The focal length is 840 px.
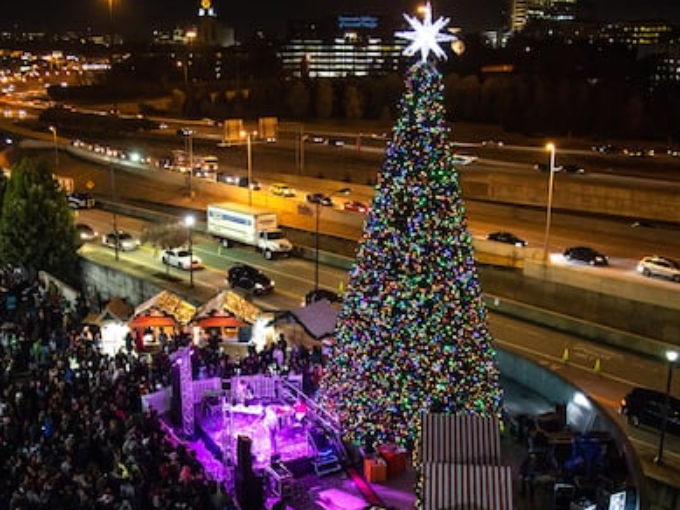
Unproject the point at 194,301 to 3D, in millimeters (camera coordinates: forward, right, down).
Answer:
(32799, -5664, 1809)

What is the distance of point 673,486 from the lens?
17.8 m

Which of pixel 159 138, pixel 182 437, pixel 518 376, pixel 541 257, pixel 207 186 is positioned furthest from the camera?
pixel 159 138

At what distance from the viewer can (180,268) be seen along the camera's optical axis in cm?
3807

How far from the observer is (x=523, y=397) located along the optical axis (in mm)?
21799

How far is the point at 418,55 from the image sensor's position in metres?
16.9

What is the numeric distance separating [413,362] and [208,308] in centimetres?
1013

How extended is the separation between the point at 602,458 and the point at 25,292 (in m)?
21.2

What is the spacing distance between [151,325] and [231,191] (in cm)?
2968

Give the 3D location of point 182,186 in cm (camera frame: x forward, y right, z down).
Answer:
(5786, -1079, -473)

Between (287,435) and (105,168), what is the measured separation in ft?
169

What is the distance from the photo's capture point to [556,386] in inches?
820

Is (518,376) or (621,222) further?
(621,222)

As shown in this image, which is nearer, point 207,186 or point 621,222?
point 621,222

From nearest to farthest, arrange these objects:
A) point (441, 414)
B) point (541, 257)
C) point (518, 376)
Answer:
1. point (441, 414)
2. point (518, 376)
3. point (541, 257)

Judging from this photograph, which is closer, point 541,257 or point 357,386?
point 357,386

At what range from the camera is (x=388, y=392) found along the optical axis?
16.8 m

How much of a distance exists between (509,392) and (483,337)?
5.78 meters

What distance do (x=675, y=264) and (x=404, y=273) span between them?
58.4 ft

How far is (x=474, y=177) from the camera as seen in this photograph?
5063 cm

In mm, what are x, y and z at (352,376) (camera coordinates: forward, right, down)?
(17149, 249, 2479)

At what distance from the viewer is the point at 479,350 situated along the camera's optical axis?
16.9m

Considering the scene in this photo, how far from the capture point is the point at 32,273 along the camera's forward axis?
37.3 meters
